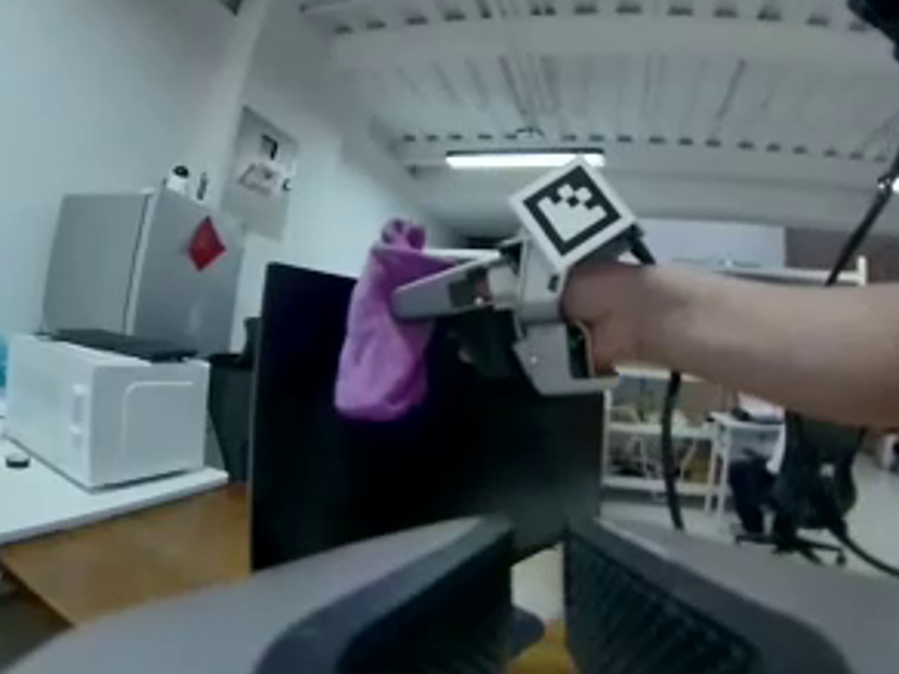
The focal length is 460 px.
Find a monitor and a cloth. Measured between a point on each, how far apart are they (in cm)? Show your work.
Monitor: at (327, 432), depth ≈ 37.6 cm
Cloth: at (380, 333), depth ≈ 33.5 cm
Gap in the image plane ≈ 10.9 cm
Depth gap = 37.6 − 33.5 = 4.1 cm
Straight-line distance = √(gap in the image plane² + depth gap²) = √(10.9² + 4.1²) = 11.6 cm
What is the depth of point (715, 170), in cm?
336.2
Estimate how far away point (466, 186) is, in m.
4.00
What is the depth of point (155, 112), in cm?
162.0
